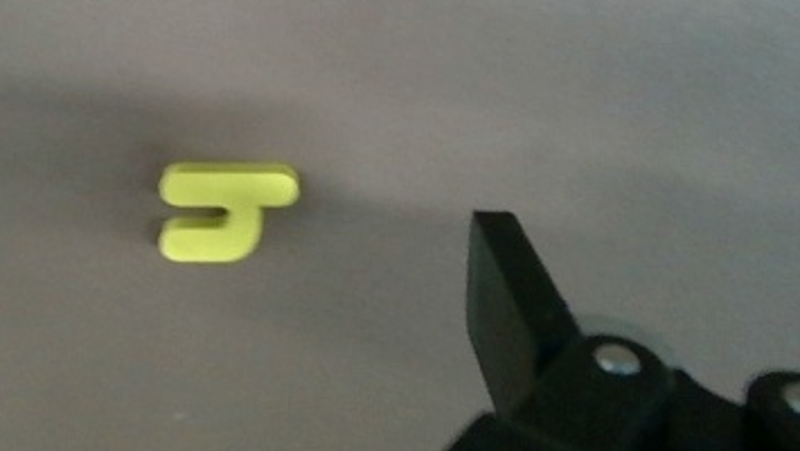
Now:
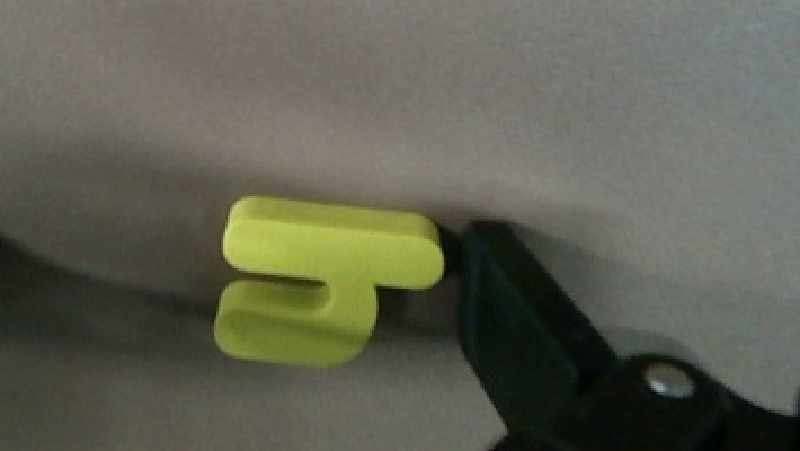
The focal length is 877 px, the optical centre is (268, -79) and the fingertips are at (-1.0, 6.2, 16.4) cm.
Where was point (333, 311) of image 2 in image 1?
[235, 225]
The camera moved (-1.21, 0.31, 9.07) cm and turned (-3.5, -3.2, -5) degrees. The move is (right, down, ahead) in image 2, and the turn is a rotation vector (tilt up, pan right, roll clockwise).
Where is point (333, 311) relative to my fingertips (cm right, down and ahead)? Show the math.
Match in image 1: (235, 225)
Lens distortion: small
With the camera's turn undone = (235, 225) rotated by (3.5, 3.2, 5) degrees = (261, 164)
Parallax in y = 164 - 311 = -147 px
Pixels from centre = 164 - (-79) = 243 px
Depth = (focal length * move down - pixels from centre * move ahead) / parallax = (877 * 0.31 - 243 * 9.07) / (-147) = (271.87 - 2204.01) / (-147) = -1932.14 / (-147) = 13.1 cm
Right of the camera = (x - centre x) * depth / focal length = (333 - 268) * 13.1 / 877 = 1.0 cm
Down from the camera = (y - centre y) * depth / focal length = (311 - (-79)) * 13.1 / 877 = 5.8 cm
From the fingertips = (right, down, depth) - fingertips = (1.0, 5.8, 13.1) - (-1.0, 6.2, 16.4) = (2.0, -0.4, -3.3) cm
Is that point where the fingertips would close? maybe
